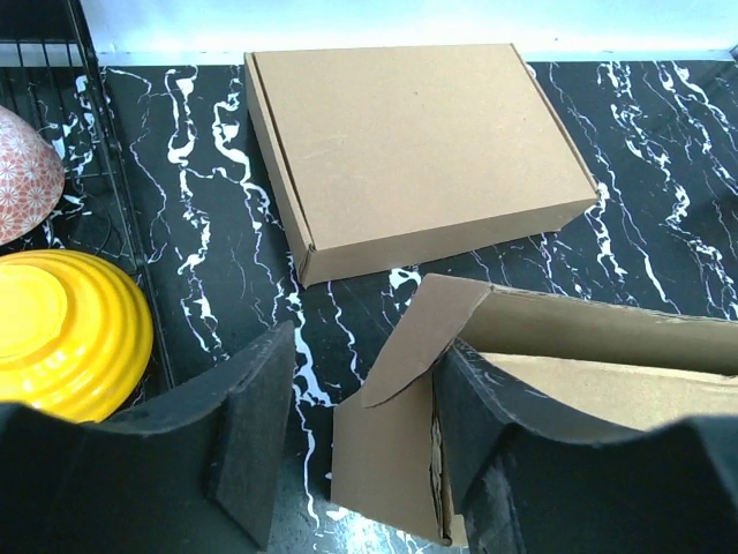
> Would rotating the camera to the left push the yellow bowl at [75, 316] further from the centre of view?
no
> If I push the yellow bowl at [75, 316] from its left side, will it move away from the centre or toward the centre of the photo?
toward the centre
